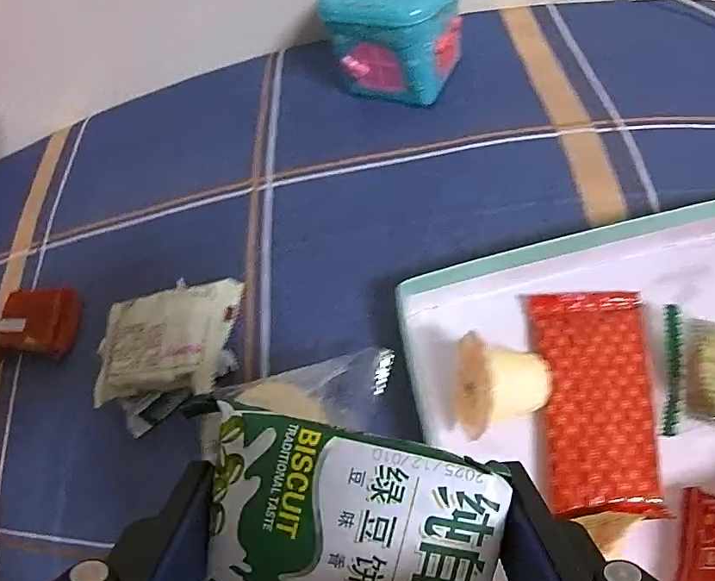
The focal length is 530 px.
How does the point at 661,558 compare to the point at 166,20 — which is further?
the point at 166,20

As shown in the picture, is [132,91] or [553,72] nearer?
[553,72]

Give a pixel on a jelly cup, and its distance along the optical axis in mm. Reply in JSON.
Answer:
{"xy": [500, 387], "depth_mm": 217}

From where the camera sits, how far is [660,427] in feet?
0.722

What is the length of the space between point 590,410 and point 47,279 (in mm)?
378

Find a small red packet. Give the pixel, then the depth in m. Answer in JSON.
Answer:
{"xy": [39, 322], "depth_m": 0.311}

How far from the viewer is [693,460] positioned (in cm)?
21.0

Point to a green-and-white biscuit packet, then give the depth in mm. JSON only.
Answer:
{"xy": [357, 542], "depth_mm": 92}

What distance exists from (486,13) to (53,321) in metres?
0.414

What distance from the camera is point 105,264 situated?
1.146 feet

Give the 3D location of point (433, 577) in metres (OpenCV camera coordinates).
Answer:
(0.015, 0.054, 0.089)

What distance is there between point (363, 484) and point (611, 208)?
0.255 m

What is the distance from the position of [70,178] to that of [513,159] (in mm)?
363

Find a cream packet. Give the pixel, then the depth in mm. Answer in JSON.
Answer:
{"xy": [168, 348], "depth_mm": 252}

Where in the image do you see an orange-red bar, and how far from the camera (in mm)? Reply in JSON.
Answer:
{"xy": [594, 396], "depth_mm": 229}

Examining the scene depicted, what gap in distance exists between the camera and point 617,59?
345mm

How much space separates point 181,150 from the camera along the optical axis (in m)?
0.388

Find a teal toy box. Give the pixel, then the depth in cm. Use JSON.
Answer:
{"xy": [392, 34], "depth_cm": 30.1}

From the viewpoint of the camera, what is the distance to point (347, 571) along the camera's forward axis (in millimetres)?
91

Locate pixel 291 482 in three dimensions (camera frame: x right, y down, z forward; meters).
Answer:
(-0.013, 0.037, 0.097)

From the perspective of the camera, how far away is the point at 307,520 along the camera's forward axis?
0.094 meters

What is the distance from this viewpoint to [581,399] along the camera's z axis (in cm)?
23.0

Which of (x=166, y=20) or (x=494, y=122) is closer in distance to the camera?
(x=494, y=122)
